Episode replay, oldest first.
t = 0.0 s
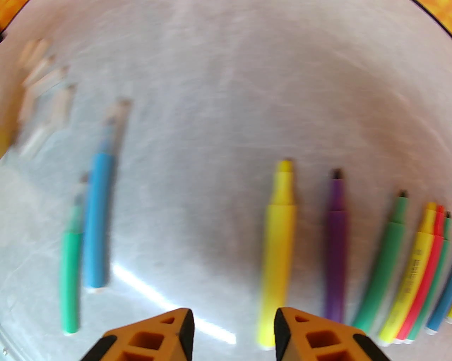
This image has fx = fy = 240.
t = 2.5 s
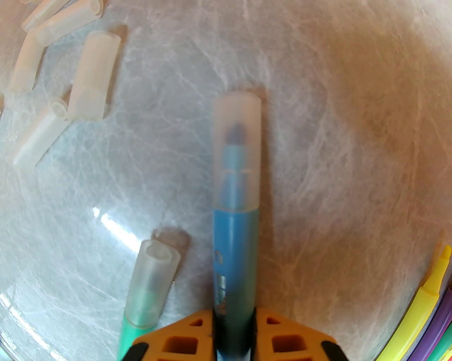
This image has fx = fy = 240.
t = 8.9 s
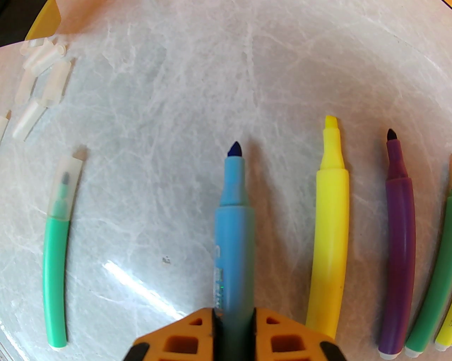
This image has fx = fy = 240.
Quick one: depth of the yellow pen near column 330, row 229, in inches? 3.5
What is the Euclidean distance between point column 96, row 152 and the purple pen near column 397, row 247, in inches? 6.5
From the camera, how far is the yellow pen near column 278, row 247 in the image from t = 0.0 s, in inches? 5.2
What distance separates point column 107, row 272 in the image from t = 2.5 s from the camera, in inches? 3.6
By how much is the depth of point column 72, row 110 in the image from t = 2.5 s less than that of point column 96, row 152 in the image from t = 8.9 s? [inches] 1.6
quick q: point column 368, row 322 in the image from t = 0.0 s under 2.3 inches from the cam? no
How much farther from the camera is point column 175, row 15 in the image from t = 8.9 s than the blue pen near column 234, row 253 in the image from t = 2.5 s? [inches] 2.0
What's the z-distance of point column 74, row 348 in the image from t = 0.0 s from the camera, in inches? 5.7
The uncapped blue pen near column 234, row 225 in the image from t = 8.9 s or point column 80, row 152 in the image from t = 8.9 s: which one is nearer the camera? uncapped blue pen near column 234, row 225 in the image from t = 8.9 s
